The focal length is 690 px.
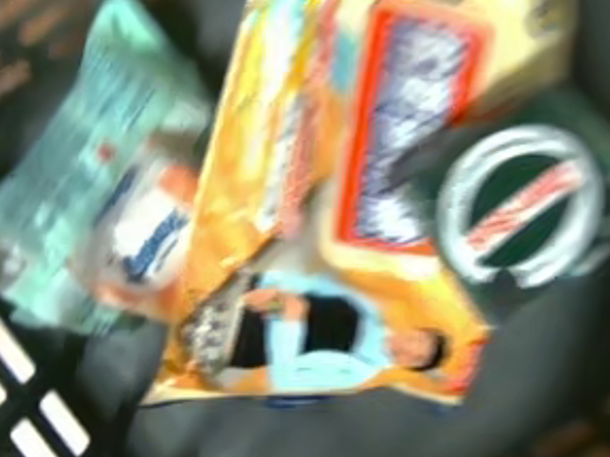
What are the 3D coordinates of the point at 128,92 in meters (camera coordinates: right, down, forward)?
(-0.059, -0.046, 0.238)

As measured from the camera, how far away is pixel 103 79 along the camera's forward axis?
235 millimetres

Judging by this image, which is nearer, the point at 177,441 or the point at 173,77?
the point at 173,77

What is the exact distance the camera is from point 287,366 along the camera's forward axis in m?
0.233

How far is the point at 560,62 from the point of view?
248 millimetres

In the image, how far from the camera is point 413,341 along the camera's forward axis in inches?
9.76

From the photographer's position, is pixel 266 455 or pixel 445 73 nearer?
pixel 445 73

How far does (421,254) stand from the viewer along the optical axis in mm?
247

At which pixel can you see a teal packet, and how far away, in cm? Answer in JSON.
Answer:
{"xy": [75, 217], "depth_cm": 24.5}

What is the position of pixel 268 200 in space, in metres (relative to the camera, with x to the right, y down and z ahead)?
(-0.011, -0.009, 0.222)

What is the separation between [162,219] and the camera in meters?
0.229

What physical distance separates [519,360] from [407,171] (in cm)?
10.9

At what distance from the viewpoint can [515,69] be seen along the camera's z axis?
242mm

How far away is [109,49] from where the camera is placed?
23.7 centimetres

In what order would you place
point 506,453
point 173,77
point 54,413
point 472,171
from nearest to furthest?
point 472,171
point 173,77
point 54,413
point 506,453

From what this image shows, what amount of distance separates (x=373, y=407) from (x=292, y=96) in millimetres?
145

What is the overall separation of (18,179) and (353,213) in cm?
11.4

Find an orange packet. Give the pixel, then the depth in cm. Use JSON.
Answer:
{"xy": [383, 122], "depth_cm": 23.9}

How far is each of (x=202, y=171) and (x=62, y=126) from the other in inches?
1.97
